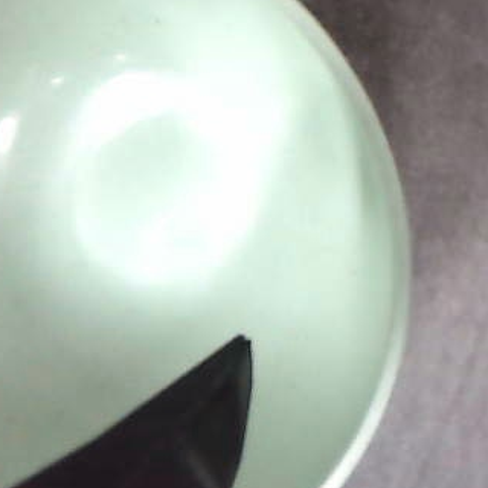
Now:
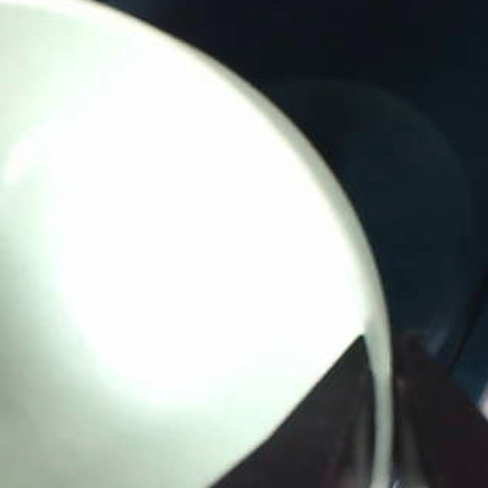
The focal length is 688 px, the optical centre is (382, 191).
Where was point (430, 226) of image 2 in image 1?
out of view
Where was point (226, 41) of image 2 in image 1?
out of view
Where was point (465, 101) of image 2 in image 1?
out of view
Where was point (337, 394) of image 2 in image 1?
on the gripper
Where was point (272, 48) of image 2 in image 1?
out of view
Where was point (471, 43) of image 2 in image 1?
out of view
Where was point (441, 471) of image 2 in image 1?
on the gripper
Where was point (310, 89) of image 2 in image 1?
out of view
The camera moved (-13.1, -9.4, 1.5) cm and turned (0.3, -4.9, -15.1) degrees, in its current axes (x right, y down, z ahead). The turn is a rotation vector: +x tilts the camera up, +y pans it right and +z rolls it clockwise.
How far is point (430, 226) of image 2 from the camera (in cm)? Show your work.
Match in image 1: out of view, so can't triangulate
Depth ≈ 18.0 cm
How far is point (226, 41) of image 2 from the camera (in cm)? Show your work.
Match in image 1: out of view, so can't triangulate
Depth ≈ 18.9 cm
